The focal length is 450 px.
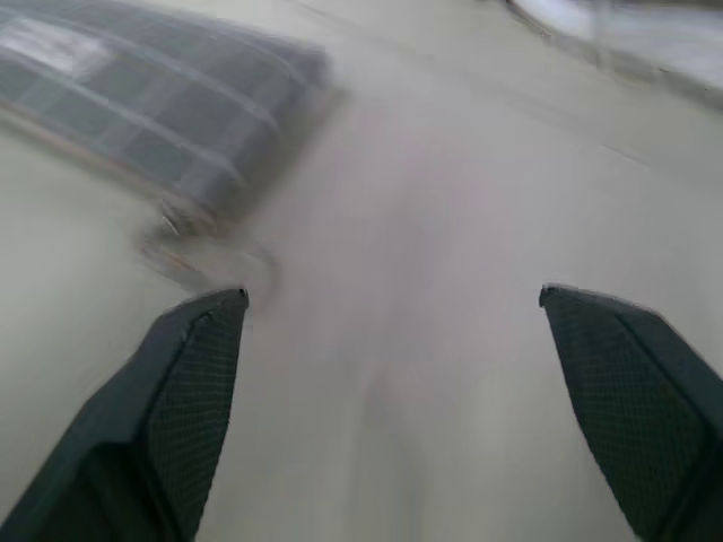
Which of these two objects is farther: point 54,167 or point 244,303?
point 54,167

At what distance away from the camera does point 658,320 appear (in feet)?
0.241

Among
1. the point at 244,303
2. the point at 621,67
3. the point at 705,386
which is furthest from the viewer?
the point at 621,67

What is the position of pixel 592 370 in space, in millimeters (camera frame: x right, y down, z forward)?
(43, 18, 81)

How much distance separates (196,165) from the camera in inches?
8.03

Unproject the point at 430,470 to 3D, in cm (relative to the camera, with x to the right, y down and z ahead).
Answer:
(2.2, 5.9, 13.2)

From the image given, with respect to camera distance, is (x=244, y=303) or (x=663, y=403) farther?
(x=244, y=303)

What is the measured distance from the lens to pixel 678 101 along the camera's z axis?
0.977 feet

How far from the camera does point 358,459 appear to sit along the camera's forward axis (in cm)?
13.2

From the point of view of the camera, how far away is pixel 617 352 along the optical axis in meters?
0.072

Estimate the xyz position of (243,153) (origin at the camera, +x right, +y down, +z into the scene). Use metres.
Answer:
(-0.054, -0.056, 0.214)

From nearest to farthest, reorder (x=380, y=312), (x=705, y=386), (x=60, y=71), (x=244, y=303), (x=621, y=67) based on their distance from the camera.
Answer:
(x=705, y=386)
(x=244, y=303)
(x=380, y=312)
(x=60, y=71)
(x=621, y=67)

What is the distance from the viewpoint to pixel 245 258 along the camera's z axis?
0.177 m

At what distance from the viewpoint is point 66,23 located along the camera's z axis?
0.839 ft

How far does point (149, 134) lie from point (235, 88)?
0.185ft

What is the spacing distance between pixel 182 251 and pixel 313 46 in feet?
0.580

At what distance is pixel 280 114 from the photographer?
0.236m

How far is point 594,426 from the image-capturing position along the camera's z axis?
0.263 ft

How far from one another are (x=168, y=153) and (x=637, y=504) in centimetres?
21.1

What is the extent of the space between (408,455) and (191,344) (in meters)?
0.090

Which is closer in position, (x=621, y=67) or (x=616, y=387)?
(x=616, y=387)

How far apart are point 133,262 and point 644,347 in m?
0.164

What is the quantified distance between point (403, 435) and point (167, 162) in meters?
0.156
